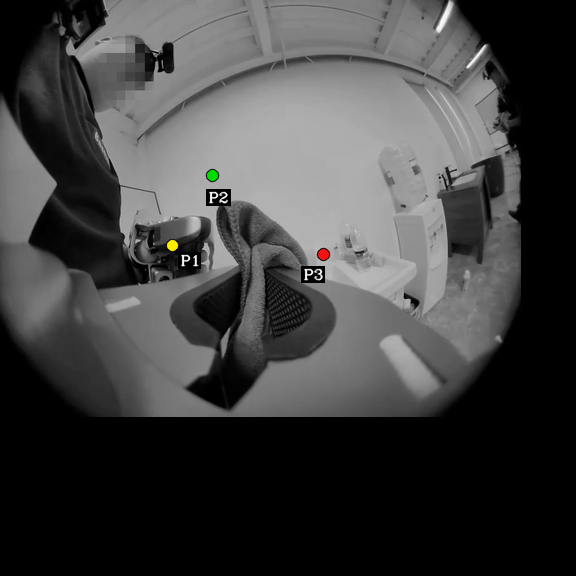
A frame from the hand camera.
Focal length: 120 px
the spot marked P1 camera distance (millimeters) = 135
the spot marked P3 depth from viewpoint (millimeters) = 776
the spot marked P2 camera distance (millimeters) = 993
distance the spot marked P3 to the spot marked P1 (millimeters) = 896
